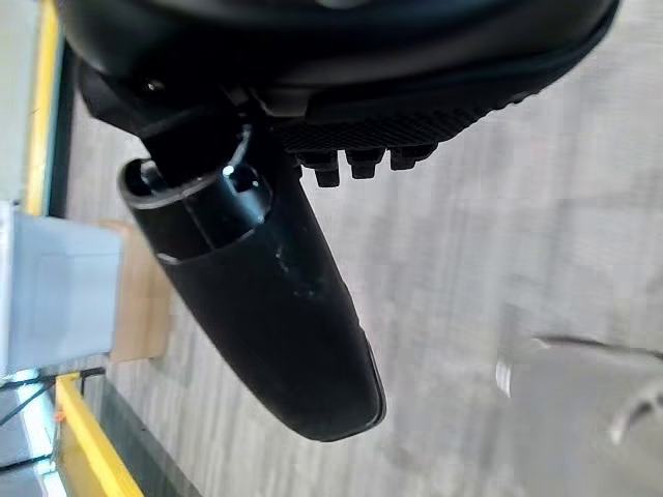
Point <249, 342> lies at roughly 7.7 centimeters from the camera.
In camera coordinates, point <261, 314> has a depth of 7.3 centimeters.
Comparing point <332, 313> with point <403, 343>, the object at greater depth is point <403, 343>.
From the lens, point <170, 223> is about 6.1 centimeters away.
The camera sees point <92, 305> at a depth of 117.2 centimeters.
